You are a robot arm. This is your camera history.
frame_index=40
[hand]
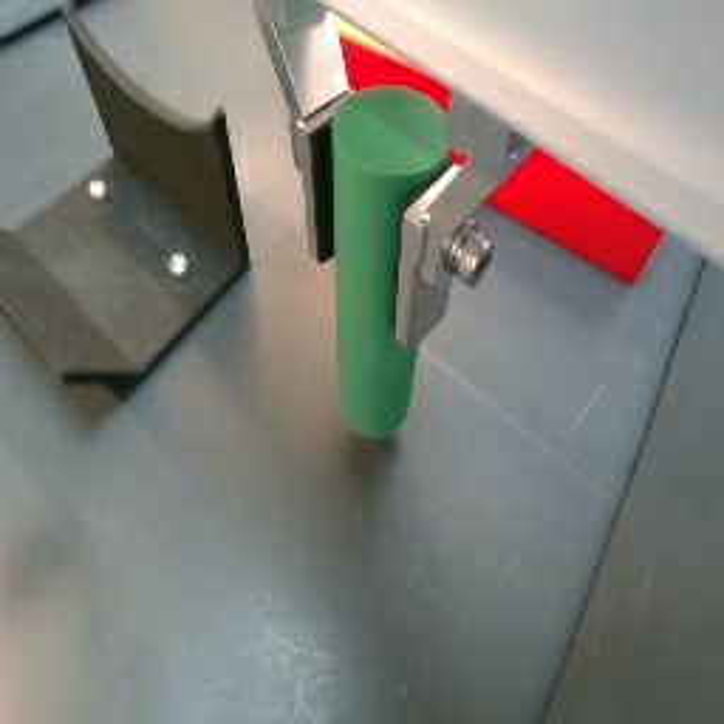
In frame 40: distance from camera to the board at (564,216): 0.26 m
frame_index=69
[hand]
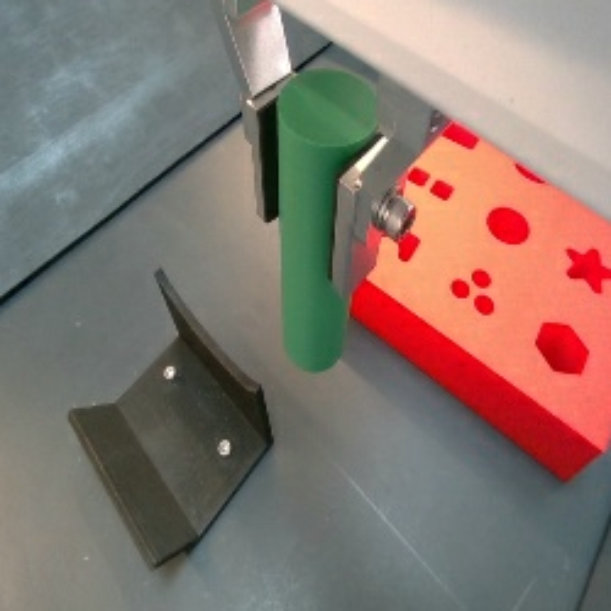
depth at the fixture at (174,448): 0.30 m
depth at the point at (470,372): 0.29 m
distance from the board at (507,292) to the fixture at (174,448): 0.28 m
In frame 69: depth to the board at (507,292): 0.31 m
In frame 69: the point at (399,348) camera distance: 0.34 m
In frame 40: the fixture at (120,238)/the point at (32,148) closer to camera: the fixture at (120,238)
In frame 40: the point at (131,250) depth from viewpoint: 0.25 m
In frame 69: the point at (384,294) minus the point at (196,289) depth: -0.07 m
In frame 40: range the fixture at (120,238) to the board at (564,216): 0.26 m
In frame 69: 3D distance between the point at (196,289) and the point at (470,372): 0.26 m
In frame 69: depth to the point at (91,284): 0.39 m
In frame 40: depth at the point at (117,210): 0.26 m
